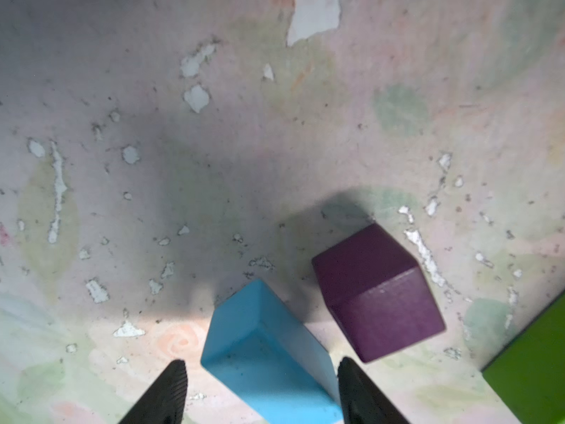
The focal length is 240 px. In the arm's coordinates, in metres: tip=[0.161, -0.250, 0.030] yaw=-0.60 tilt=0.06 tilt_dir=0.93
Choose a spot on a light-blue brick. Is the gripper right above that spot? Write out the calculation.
Light-blue brick: pixel (273, 375)
Spot straight below the gripper: (263, 357)
Offset right in the image ~ 0.004 m
Offset up in the image ~ 0.003 m
Image right, in the arm's axes = (cos(yaw), sin(yaw)) = (cos(-0.60), sin(-0.60)) = (0.825, -0.565)
Image up, in the arm's axes = (-sin(yaw), cos(yaw)) = (0.565, 0.825)
Move = offset right * image right + offset up * image up = 0.004 * (0.825, -0.565) + 0.003 * (0.565, 0.825) = (0.005, 0.000) m
Goal = tip + move = (0.161, -0.250) + (0.005, 0.000) = (0.166, -0.250) m
Distance to move = sqrt(0.005**2 + 0.000**2) = 0.005 m
Lined up (within 0.02 m)? 0.005 < 0.02, so yes
